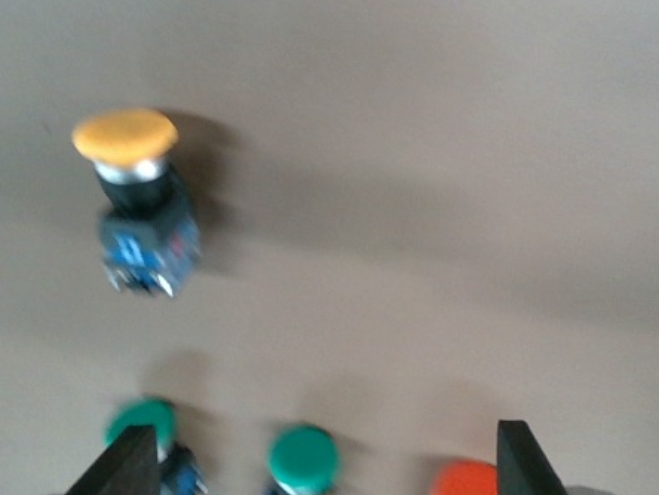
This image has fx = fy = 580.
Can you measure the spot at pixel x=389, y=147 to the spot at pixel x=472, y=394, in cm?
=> ~14.0cm
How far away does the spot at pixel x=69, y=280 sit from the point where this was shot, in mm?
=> ~321mm
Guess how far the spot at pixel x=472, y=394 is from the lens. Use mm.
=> ~300mm
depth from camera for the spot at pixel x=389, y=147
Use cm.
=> ~24.5cm
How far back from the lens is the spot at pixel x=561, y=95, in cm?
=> ~21.9cm
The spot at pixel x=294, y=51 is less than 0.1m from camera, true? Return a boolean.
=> false
